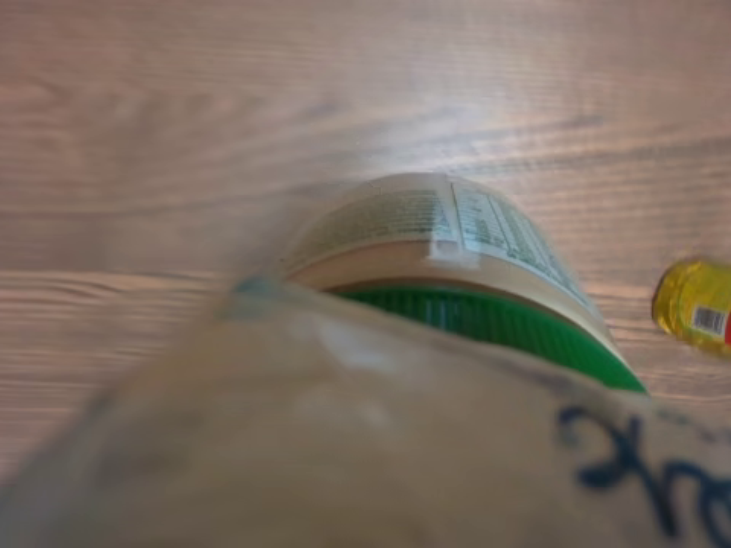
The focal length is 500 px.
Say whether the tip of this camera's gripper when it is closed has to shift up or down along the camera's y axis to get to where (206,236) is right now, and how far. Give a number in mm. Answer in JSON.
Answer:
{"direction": "up", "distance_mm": 60}

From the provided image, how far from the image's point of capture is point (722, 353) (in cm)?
30.7

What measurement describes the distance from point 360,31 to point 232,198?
5.66 inches

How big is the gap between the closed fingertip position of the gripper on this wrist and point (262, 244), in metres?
0.276

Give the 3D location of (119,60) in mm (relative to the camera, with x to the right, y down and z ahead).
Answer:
(-160, -140, 338)

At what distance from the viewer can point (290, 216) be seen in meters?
0.352

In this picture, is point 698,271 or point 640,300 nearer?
point 698,271

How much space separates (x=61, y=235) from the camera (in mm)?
351

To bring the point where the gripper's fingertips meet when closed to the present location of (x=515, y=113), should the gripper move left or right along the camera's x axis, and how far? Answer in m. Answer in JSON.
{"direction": "right", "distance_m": 0.100}

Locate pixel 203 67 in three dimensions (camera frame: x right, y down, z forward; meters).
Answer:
(-0.107, -0.137, 0.339)

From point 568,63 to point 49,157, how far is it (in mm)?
361

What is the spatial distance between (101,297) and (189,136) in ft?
0.416

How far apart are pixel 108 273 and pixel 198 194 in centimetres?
8.2

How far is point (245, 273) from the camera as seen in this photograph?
1.169ft

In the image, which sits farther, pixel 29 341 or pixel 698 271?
pixel 29 341

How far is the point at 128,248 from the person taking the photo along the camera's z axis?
13.89 inches

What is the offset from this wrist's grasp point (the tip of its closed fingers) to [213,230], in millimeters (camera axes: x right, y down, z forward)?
(-111, -64, 257)

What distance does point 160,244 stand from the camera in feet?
1.158

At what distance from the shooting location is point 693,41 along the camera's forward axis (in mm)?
339

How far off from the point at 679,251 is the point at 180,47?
0.387m

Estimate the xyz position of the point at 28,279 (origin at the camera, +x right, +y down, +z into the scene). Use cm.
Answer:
(-22.7, 0.4, 35.4)

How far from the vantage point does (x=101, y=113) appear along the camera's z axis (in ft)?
1.122

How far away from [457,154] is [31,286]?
307 mm

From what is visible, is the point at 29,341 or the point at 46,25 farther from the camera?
the point at 29,341

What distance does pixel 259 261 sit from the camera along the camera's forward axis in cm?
35.6
